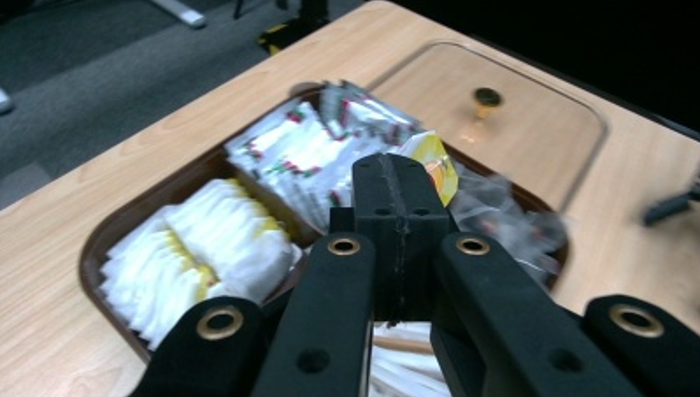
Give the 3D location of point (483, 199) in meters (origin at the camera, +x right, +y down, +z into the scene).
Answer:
(0.100, 0.001, 0.282)

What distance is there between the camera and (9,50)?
1507mm

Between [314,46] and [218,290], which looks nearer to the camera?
[218,290]

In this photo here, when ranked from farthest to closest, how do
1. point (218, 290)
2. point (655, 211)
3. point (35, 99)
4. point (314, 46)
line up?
point (35, 99) → point (314, 46) → point (655, 211) → point (218, 290)

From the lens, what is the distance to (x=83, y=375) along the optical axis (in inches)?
9.96

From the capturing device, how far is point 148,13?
173.8 centimetres

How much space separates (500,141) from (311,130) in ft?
0.704

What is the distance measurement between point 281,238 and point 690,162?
0.451 m

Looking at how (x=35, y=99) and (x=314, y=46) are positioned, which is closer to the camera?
(x=314, y=46)

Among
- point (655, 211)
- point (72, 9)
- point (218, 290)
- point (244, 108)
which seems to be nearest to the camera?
point (218, 290)

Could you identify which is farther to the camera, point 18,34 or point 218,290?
point 18,34

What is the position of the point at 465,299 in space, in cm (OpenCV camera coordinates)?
(2.1, 1.8, 6.8)

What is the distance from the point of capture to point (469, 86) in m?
0.465

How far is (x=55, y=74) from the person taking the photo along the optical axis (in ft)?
4.728

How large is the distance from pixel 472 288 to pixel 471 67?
48.3 centimetres

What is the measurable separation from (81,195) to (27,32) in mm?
1796

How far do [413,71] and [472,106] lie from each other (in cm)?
9.0

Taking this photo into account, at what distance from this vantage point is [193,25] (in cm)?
168.6

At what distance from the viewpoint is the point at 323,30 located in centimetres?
52.4

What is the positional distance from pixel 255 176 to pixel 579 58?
2.077 feet

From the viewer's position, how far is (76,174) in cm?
35.2

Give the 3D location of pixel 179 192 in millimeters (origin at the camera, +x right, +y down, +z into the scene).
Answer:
(-128, -5, 289)

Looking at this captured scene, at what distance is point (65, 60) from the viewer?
1.497 meters
